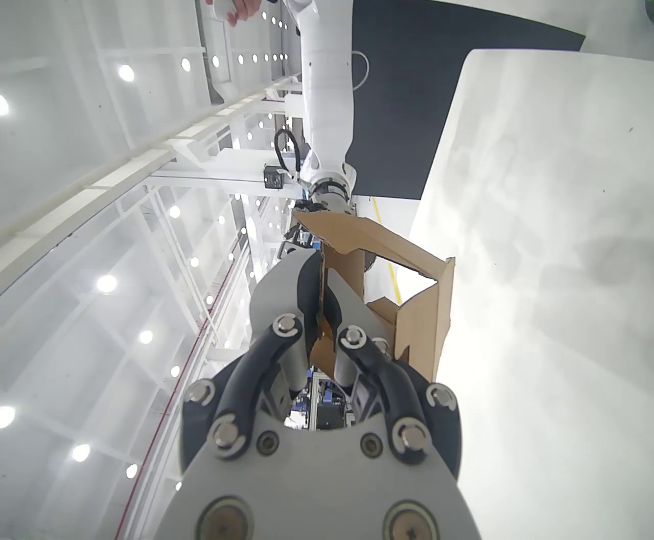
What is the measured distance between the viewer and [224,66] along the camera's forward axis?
20.770 feet

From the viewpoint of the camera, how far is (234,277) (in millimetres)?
7530

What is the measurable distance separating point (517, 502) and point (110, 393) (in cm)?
637.4

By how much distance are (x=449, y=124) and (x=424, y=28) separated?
594 millimetres

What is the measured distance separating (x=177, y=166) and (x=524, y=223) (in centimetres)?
634.2

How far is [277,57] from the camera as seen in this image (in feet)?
24.084

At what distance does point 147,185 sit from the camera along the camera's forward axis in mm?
4962

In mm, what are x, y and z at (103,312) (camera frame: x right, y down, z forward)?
(-4015, 735, 4360)

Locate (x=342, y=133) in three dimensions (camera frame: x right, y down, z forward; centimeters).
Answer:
(3.9, -23.7, 41.0)

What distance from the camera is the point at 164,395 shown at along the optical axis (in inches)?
225.84

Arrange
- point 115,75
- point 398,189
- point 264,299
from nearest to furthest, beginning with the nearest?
point 264,299
point 398,189
point 115,75

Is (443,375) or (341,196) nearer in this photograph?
(341,196)

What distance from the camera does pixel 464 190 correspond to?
0.445 m

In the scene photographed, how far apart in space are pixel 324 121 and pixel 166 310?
6.383m

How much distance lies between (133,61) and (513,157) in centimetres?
681.7

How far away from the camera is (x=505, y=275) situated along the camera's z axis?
0.337 m

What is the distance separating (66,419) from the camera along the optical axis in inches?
149.51

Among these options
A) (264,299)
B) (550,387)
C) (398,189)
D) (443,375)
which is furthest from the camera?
(398,189)

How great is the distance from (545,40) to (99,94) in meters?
6.144

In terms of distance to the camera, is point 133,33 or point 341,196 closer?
point 341,196

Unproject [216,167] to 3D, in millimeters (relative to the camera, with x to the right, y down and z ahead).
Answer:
(-2455, -2528, 5747)

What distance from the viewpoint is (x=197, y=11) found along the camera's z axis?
534.2 centimetres

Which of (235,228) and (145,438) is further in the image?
(235,228)
